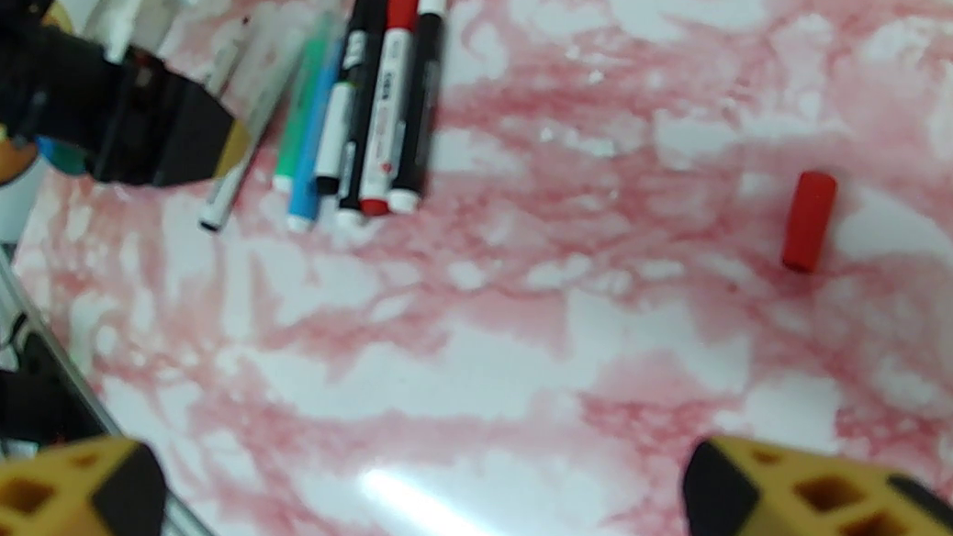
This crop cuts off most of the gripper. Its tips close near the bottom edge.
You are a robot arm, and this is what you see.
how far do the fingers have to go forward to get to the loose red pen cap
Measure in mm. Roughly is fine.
115 mm from the fingertips.
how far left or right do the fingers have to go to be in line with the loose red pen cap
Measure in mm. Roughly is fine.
From here, 145 mm to the right.
